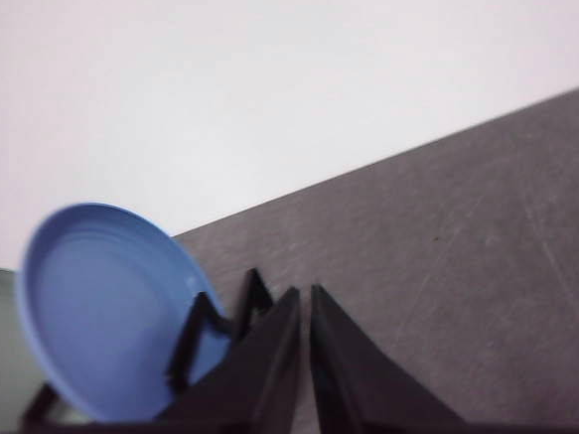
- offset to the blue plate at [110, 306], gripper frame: 15.5 cm to the left, 14.2 cm down, 20.0 cm forward
